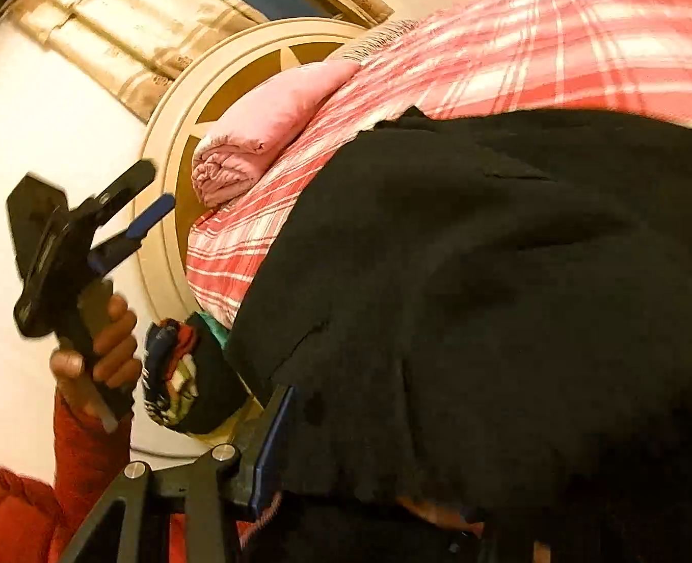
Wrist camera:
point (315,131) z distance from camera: 62.5 cm
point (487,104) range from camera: 22.4 cm
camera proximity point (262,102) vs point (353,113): Point (353,113)
